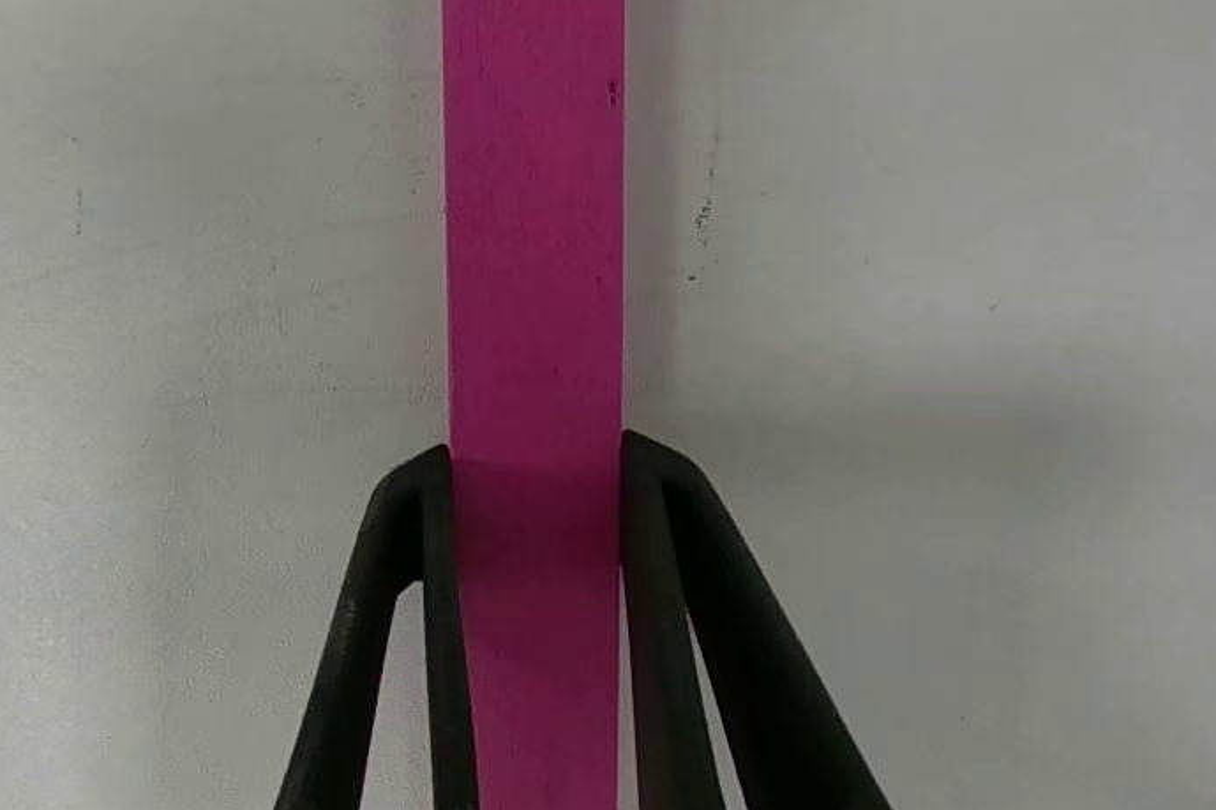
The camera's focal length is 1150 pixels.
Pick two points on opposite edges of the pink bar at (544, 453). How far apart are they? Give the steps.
Real size: about 2.2 cm
Edge pixels: (452, 453), (618, 453)
Apparent size = 618 - 452 = 166 px
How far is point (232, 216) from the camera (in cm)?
12.2
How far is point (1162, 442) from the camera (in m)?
0.125
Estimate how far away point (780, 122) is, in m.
0.120
